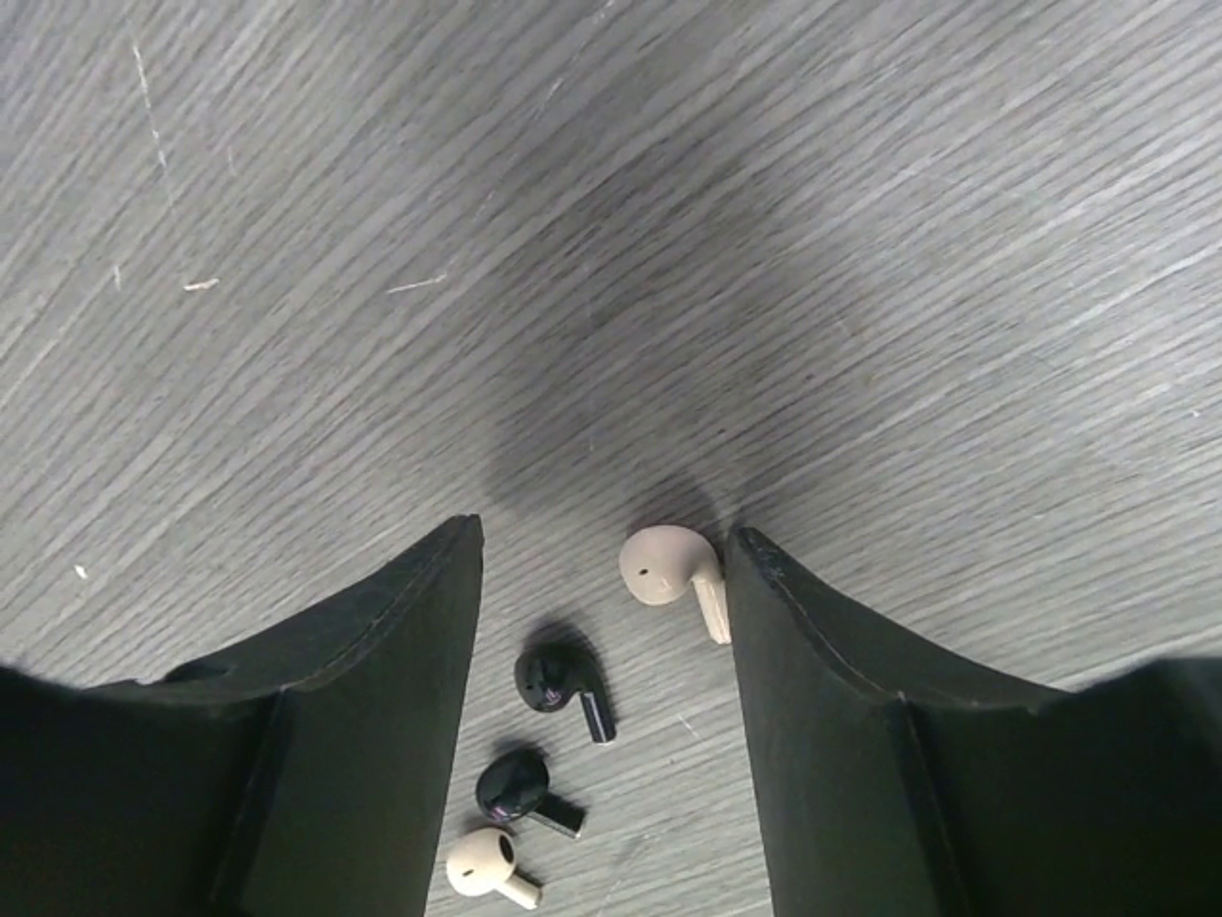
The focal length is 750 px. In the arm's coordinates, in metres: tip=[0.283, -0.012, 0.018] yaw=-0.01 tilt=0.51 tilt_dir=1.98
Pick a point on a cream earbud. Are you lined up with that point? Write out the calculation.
Cream earbud: pixel (663, 558)
Spot straight below the gripper: (607, 532)
Offset right in the picture: about 0.012 m
Offset up in the picture: about -0.004 m
Picture right, in the arm's axes = (cos(yaw), sin(yaw)) = (cos(-0.01), sin(-0.01)) = (1.000, -0.010)
Picture up, in the arm's axes = (-sin(yaw), cos(yaw)) = (0.010, 1.000)
Move = offset right * picture right + offset up * picture up = 0.012 * (1.000, -0.010) + (-0.004) * (0.010, 1.000) = (0.012, -0.004) m
Target = tip + move = (0.283, -0.012) + (0.012, -0.004) = (0.295, -0.016) m
Length of the move = sqrt(0.012^2 + (-0.004)^2) = 0.013 m
Lined up (within 0.02 m)? 0.013 < 0.02, so yes
